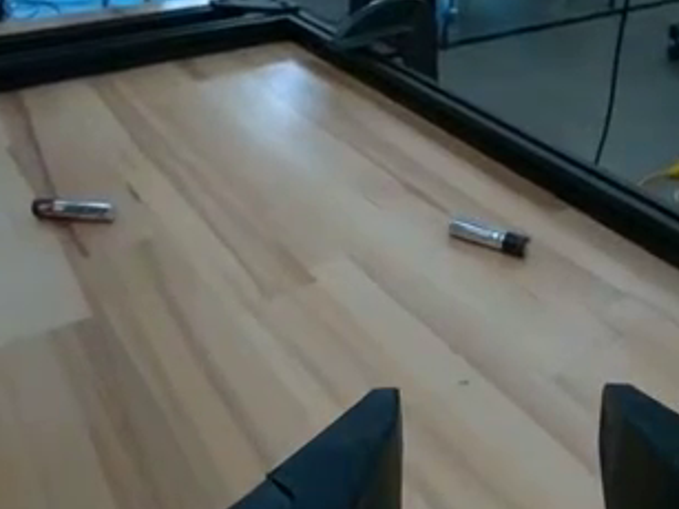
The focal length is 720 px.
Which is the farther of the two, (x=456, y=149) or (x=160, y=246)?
(x=456, y=149)

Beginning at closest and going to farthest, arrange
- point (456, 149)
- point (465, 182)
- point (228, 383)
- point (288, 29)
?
1. point (228, 383)
2. point (465, 182)
3. point (456, 149)
4. point (288, 29)

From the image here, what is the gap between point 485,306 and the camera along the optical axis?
1.079ft

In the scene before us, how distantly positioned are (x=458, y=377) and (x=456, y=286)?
6.3 centimetres

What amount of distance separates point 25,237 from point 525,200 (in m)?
0.269

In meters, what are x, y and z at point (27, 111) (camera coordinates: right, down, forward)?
(-0.213, -0.098, 0.532)

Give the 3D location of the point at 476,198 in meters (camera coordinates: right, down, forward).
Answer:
(0.080, -0.032, 0.414)

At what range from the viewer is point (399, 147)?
47.3cm

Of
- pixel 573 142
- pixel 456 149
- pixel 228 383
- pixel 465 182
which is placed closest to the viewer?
pixel 228 383

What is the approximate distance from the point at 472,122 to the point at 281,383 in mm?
247

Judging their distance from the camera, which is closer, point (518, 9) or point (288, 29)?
point (288, 29)

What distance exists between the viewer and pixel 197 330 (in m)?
0.323

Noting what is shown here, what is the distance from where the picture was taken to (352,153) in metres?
0.465

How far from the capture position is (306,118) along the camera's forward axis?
0.513 metres

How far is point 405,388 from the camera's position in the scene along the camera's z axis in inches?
11.32

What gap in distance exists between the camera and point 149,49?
0.612 meters

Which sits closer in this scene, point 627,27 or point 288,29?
point 288,29

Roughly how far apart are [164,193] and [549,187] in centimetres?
22.1

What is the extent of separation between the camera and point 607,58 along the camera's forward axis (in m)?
2.926

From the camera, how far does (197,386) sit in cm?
29.5

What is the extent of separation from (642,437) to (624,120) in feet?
8.313

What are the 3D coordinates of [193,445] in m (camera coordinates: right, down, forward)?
(-0.052, 0.070, 0.267)

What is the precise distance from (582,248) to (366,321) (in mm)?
127
